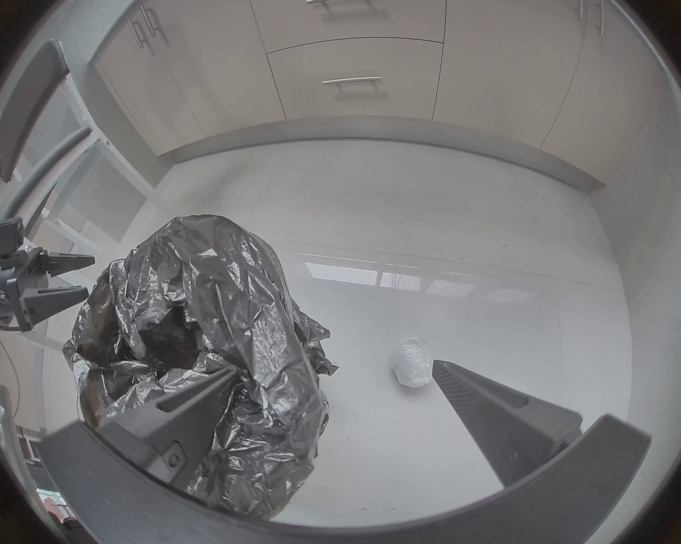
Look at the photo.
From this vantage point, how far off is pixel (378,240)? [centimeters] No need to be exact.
41 centimeters
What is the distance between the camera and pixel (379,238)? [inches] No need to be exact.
16 inches
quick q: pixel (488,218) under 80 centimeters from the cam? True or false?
True
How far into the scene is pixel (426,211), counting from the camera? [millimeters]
433 millimeters
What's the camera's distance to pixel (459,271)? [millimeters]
362 millimeters
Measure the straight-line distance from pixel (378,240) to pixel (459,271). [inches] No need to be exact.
7 inches
